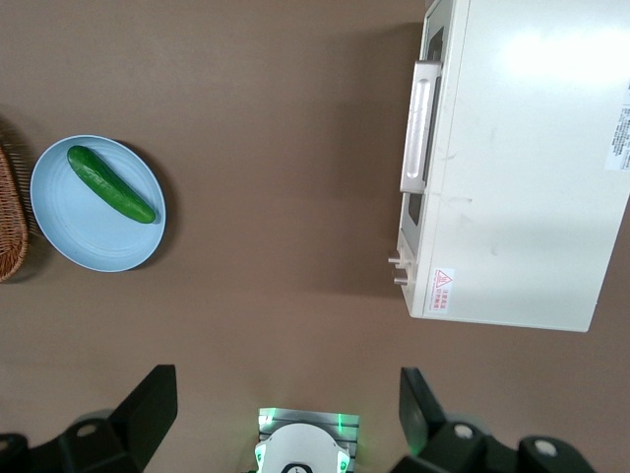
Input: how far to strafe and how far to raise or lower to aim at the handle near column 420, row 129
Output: 11 centimetres right, then 13 centimetres up
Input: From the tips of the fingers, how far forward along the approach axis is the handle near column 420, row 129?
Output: about 26 centimetres
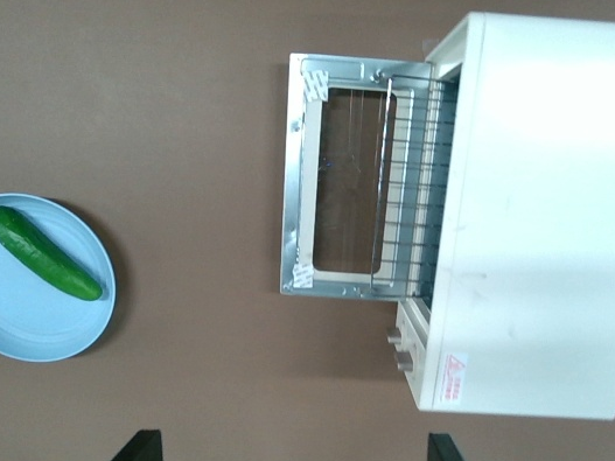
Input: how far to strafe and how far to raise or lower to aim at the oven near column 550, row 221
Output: 20 centimetres right, then 7 centimetres up
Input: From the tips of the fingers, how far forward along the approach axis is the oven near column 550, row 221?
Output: about 26 centimetres
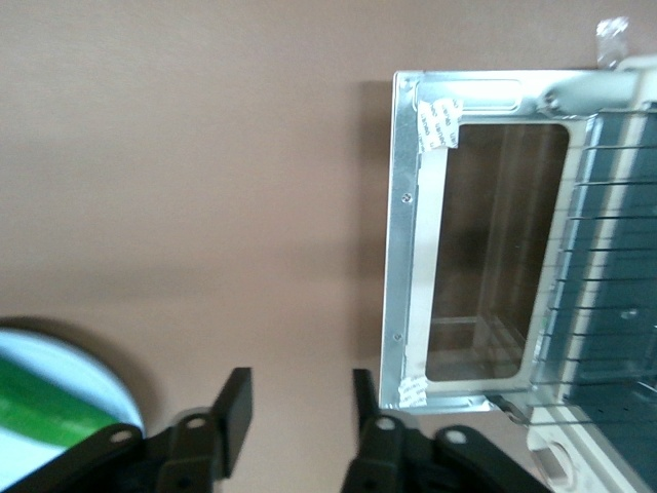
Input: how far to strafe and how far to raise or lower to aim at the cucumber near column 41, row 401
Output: 24 centimetres left, then 10 centimetres down
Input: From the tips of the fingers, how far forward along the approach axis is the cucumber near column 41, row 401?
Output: about 17 centimetres
